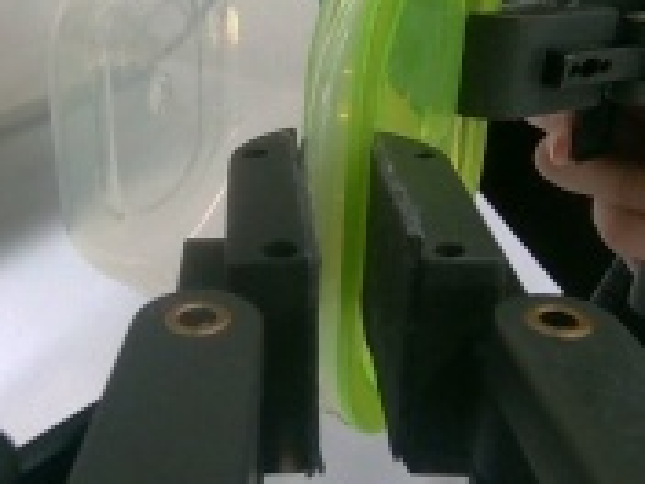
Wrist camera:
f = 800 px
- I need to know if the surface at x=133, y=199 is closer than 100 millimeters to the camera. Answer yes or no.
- No.
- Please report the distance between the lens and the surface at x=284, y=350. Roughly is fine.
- Depth: 83 millimeters.
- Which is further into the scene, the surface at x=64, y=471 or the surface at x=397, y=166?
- That's the surface at x=397, y=166.
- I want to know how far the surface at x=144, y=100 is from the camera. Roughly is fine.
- 154 millimeters or so.
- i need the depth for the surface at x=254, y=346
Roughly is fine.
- I'd estimate 71 millimeters.
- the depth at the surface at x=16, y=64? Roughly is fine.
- 331 millimeters or so.
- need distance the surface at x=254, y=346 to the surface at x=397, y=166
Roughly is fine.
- Just about 39 millimeters.
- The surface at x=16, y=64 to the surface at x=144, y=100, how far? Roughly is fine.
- Somewhere around 208 millimeters.
